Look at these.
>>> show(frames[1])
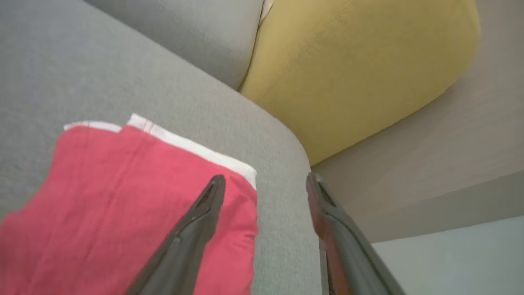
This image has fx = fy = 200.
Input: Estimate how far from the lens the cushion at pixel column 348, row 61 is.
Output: approx. 0.339 meters
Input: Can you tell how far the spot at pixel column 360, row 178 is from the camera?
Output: approx. 0.490 meters
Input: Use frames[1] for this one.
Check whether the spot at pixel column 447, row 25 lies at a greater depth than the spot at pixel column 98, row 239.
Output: yes
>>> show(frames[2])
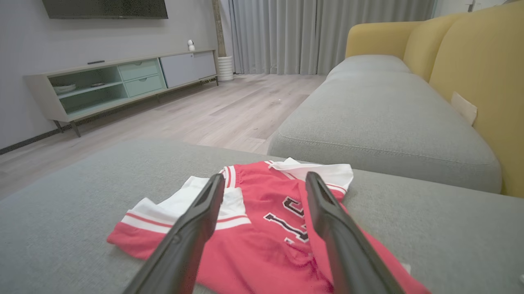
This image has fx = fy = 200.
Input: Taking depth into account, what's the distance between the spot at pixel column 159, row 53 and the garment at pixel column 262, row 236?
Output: approx. 2.988 meters
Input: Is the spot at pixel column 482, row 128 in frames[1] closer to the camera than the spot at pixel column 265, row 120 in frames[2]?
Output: yes
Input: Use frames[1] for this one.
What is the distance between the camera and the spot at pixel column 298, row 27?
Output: approx. 0.376 meters
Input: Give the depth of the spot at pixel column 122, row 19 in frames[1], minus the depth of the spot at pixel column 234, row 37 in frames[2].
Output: -3.321 meters
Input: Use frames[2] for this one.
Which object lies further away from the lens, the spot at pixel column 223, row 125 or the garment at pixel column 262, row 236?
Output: the spot at pixel column 223, row 125
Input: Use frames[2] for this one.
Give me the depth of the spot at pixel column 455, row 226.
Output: approx. 0.224 meters
